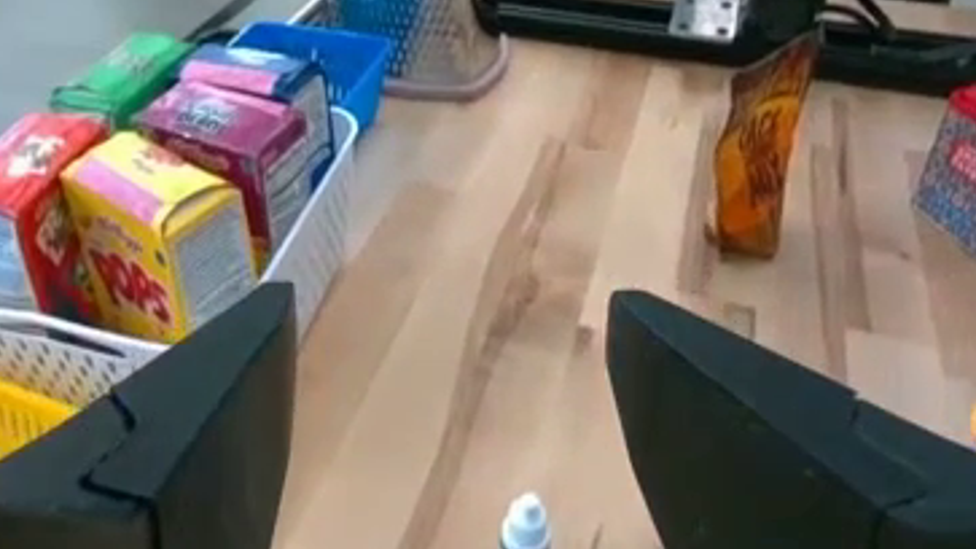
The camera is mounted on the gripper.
<question>Left or right: which lateral move takes the gripper away from the tiny dark bottle? Answer in JSON.</question>
<answer>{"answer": "left"}</answer>
<question>in the photo, does the tiny dark bottle have to go down or up to get to the white basket located at 90,348? Answer in JSON.</question>
<answer>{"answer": "up"}</answer>
<question>The white basket located at 90,348 is where the tiny dark bottle has to end up. Which way does it move, left or right? Answer in JSON.</question>
<answer>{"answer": "left"}</answer>
